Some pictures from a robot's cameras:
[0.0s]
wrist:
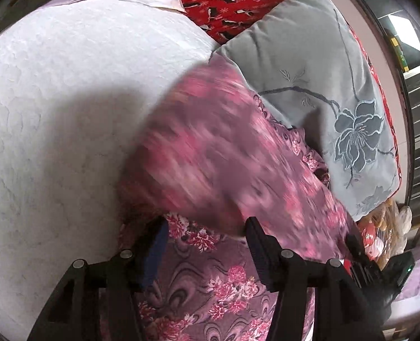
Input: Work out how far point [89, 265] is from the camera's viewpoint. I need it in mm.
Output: 62mm
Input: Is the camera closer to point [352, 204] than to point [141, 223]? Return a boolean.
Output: false
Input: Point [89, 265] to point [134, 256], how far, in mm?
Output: 28mm
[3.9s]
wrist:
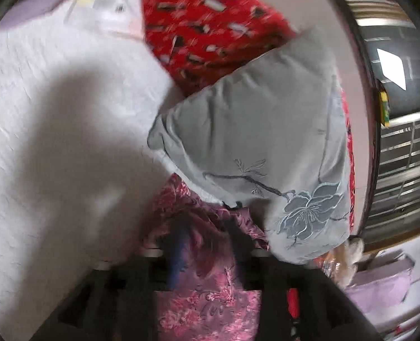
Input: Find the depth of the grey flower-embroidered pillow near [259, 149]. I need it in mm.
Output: 227mm
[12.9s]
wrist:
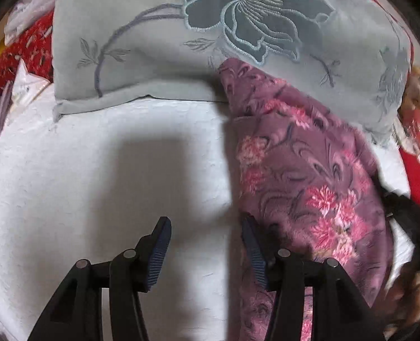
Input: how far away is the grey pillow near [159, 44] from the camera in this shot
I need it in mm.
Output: 130mm
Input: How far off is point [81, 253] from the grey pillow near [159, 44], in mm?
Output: 211mm
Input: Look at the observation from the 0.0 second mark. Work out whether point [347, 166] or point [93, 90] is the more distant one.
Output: point [347, 166]
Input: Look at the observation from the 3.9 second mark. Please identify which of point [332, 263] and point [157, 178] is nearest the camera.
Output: point [157, 178]
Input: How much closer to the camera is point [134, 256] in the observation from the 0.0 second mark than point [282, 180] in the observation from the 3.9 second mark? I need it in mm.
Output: 186mm
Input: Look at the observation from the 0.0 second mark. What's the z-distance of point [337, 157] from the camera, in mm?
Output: 290mm
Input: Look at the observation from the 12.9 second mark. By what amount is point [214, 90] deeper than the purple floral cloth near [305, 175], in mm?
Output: 92mm
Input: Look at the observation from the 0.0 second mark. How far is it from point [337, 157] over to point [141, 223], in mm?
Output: 372mm
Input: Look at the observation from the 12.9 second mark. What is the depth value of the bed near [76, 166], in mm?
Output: 147mm
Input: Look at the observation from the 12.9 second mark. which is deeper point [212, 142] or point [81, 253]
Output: point [212, 142]
